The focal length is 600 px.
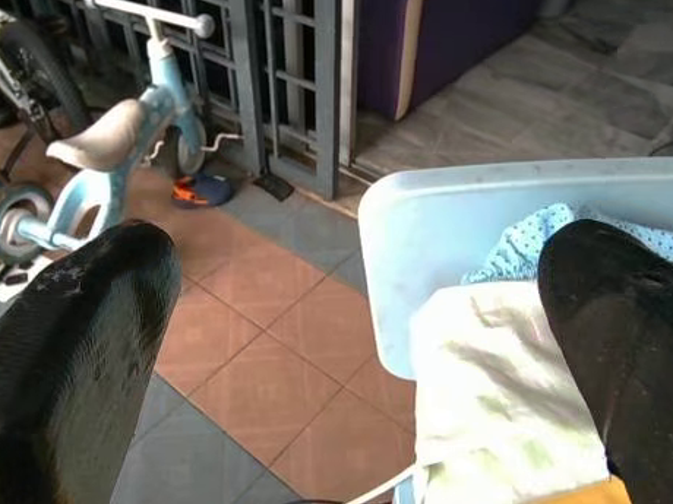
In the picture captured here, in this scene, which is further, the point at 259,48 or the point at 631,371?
the point at 259,48

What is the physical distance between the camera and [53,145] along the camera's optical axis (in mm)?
1057

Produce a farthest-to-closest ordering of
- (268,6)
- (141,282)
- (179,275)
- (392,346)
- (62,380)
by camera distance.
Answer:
1. (268,6)
2. (392,346)
3. (179,275)
4. (141,282)
5. (62,380)

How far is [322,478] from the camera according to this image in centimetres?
93.1

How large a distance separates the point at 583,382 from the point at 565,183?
0.334m

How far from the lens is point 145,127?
1.175 metres

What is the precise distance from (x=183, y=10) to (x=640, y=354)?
1.357 metres

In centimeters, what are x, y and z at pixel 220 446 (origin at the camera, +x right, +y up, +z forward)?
(-18.7, -31.1, 96.1)

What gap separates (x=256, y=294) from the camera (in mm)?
1156

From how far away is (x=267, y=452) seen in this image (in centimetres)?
95.6

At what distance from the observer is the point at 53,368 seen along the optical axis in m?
0.061

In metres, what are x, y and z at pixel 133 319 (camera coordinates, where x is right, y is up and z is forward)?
(-0.028, -0.009, 0.081)

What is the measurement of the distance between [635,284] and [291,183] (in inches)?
51.38

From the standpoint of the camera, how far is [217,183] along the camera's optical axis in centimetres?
132.8

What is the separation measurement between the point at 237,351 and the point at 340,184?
479mm

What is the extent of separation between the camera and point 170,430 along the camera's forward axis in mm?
978

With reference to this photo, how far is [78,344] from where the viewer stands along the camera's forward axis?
6.5 centimetres

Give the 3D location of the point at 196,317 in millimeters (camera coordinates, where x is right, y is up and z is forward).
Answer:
(-263, -123, 1119)

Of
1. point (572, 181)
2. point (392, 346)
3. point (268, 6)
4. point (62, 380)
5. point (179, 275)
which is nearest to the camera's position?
point (62, 380)

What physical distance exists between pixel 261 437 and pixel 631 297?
3.130 ft

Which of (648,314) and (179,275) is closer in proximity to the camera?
(648,314)

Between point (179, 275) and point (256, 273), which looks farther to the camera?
point (256, 273)

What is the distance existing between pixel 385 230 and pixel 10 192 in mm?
990
